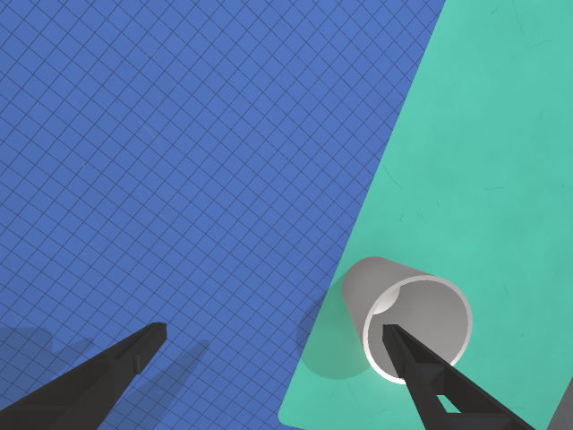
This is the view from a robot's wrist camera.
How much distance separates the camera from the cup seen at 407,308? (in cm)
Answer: 29.4 cm
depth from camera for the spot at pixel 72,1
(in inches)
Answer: 9.5 in
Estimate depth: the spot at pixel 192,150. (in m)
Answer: 0.268 m
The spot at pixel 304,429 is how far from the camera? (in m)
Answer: 0.322 m
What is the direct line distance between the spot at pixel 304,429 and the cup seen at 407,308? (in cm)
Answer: 13.4 cm
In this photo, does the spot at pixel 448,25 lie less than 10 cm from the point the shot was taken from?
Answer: nope
